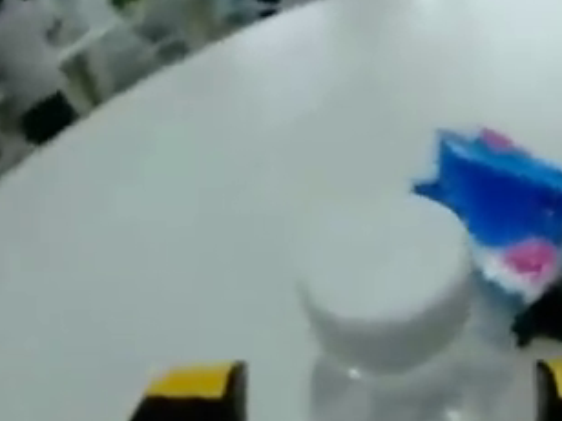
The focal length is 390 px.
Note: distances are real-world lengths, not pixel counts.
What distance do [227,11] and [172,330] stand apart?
2828 mm

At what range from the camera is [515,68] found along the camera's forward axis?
0.475 metres

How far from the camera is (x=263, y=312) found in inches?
11.19

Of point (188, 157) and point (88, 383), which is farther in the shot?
point (188, 157)

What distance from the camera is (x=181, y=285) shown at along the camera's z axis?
0.331 metres

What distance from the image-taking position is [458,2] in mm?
834

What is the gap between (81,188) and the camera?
55.1 cm

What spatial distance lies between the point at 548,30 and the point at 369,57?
1.269ft

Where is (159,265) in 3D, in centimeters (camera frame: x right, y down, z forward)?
(-11.9, 5.1, 36.0)

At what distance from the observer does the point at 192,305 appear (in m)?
0.311

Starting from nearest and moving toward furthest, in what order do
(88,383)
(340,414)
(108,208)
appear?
(340,414), (88,383), (108,208)

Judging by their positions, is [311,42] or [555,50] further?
[311,42]

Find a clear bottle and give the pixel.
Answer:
[391, 361]

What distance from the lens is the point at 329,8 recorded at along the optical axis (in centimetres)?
103.2

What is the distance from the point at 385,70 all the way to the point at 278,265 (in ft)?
1.294

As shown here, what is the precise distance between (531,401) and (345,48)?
674 millimetres

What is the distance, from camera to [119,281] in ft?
1.182

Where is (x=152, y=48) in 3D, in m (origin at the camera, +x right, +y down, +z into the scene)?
(-0.986, -1.125, 2.532)
